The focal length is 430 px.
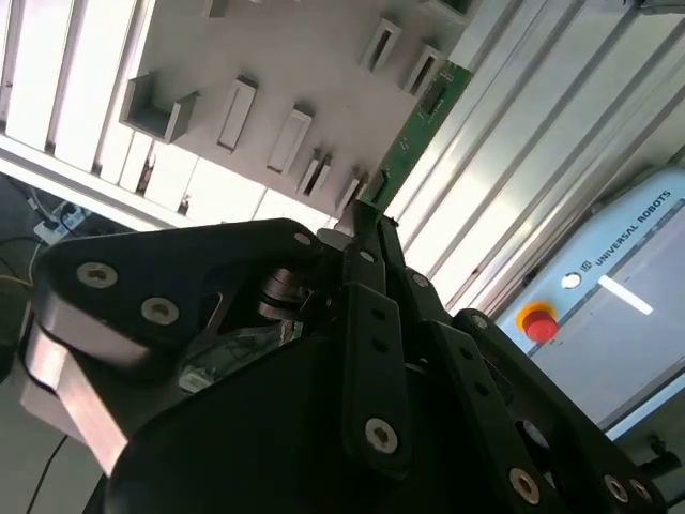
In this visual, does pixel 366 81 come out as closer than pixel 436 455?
No

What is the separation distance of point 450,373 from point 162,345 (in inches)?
2.24

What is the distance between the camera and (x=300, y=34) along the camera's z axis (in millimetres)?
309

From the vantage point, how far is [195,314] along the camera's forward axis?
3.08 inches

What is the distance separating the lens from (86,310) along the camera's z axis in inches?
2.68

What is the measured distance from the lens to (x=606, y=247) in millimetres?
367

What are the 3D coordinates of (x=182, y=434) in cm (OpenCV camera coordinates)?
(-2.2, 2.5, 5.9)

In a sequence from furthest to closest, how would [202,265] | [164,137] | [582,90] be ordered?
[582,90] → [164,137] → [202,265]

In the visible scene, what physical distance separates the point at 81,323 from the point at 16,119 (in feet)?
1.242

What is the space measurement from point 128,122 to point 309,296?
0.849 feet

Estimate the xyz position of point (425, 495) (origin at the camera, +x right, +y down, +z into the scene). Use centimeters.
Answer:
(1.3, 3.8, 6.7)

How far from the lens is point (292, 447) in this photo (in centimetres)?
6.5

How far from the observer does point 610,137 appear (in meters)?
0.353

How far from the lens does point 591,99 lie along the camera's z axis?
1.108ft

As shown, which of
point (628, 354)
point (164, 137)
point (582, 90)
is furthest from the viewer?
point (628, 354)

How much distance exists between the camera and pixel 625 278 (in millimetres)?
388

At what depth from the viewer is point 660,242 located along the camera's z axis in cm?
36.8

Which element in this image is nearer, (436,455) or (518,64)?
(436,455)

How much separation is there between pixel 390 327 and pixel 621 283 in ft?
1.270

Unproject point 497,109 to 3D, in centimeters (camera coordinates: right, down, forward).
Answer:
(12.7, -11.7, 34.2)

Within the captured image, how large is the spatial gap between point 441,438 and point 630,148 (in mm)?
381
